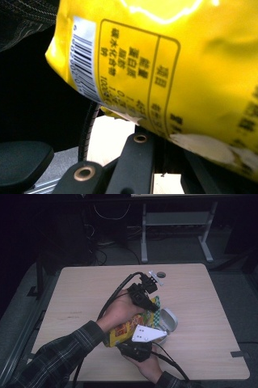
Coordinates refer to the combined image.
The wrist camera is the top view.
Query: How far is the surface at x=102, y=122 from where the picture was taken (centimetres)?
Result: ~41.0 centimeters
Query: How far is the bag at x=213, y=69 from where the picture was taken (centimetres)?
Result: ~4.4 centimeters
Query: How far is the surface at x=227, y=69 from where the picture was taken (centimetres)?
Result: ~4.3 centimeters
